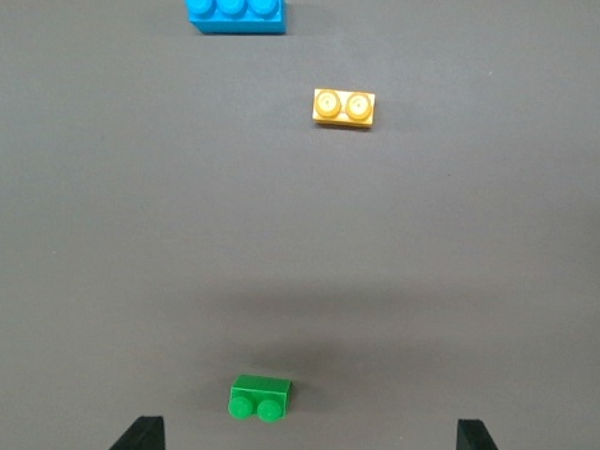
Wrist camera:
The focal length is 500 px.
Putting the blue brick at [231, 8] and the yellow block at [344, 108] in a lunchbox without changing their sideways order in the image, on which side does the yellow block at [344, 108] end up: left or right?
1. left
2. right
2. right
Cutting a strip off one side of this photo to lose the blue brick at [231, 8] but keep the yellow block at [344, 108], which side should I cut, left or right?
1. right
2. left
2. left
In pixel coordinates where y counts downward from the top row, which of the green two-stud brick at [256, 395] or the yellow block at [344, 108] has the smaller y value?
1. the yellow block
2. the green two-stud brick
1. the yellow block
